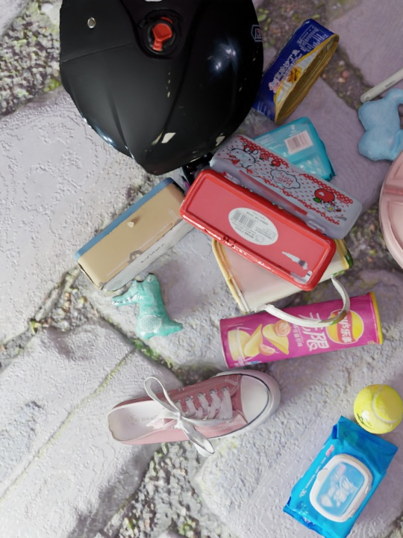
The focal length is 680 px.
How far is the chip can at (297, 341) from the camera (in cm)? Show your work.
Edge pixels: (221, 343), (379, 316)
Actual size across the line of sight ~ 21.5 cm
Apparent size = sqrt((379 - 221)**2 + (343 - 316)**2) = 160 px
Distance = focal length * actual size / apparent size = 680 * 21.5 / 160 = 91.4 cm
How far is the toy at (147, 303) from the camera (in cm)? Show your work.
Edge pixels: (133, 280), (163, 336)
Actual size across the line of sight ~ 8.8 cm
Apparent size = sqrt((163 - 133)**2 + (336 - 280)**2) = 64 px
Distance = focal length * actual size / apparent size = 680 * 8.8 / 64 = 93.5 cm
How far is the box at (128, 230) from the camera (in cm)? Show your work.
Edge pixels: (86, 275), (183, 193)
Actual size across the line of sight ~ 17.3 cm
Apparent size = sqrt((183 - 86)**2 + (275 - 193)**2) = 127 px
Distance = focal length * actual size / apparent size = 680 * 17.3 / 127 = 92.6 cm
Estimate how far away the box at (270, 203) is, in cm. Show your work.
Edge pixels: (197, 174), (336, 254)
Actual size across the line of sight ~ 20.4 cm
Apparent size = sqrt((336 - 197)**2 + (254 - 174)**2) = 160 px
Distance = focal length * actual size / apparent size = 680 * 20.4 / 160 = 86.7 cm
